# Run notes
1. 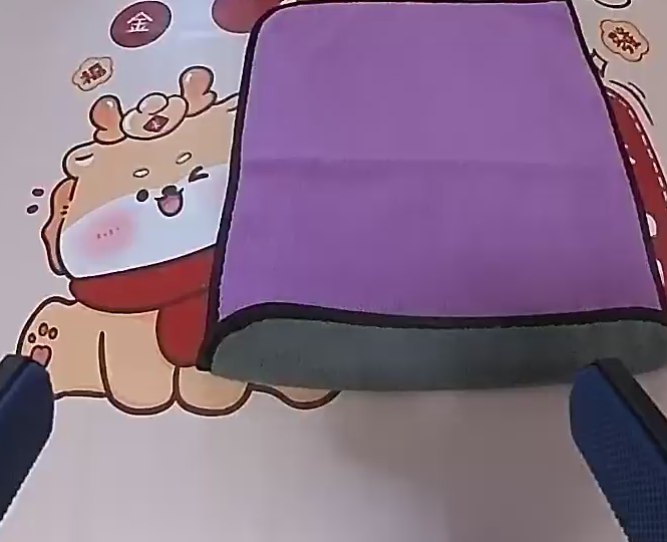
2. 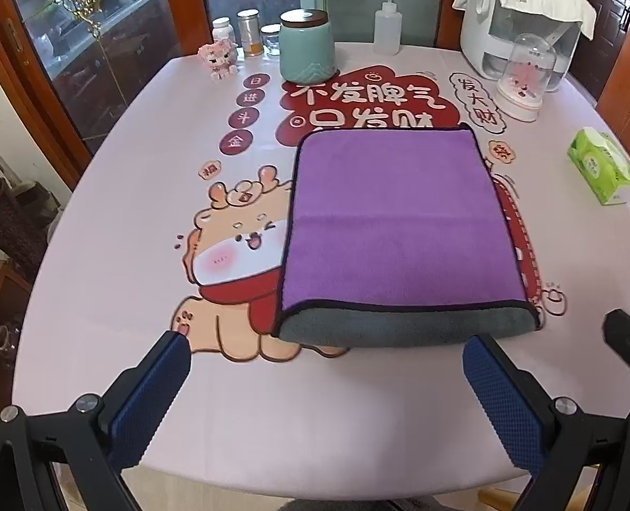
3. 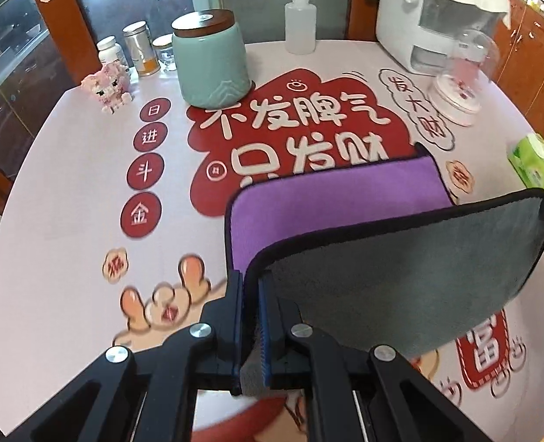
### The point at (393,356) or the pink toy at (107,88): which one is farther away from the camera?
the pink toy at (107,88)

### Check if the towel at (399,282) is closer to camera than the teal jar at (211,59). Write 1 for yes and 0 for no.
1

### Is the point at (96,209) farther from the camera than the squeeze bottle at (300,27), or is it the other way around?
the squeeze bottle at (300,27)

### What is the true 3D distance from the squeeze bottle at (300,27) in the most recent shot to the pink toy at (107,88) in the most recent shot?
37.6 centimetres

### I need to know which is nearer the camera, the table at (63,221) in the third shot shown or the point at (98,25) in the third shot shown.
the table at (63,221) in the third shot shown

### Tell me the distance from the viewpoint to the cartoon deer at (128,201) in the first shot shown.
40.9 centimetres

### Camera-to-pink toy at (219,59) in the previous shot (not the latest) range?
58.0 centimetres

